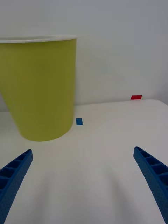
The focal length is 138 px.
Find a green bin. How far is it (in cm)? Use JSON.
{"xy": [39, 87], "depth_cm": 26.3}
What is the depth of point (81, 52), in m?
0.415
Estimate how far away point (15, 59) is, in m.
0.224
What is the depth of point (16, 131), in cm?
38.4
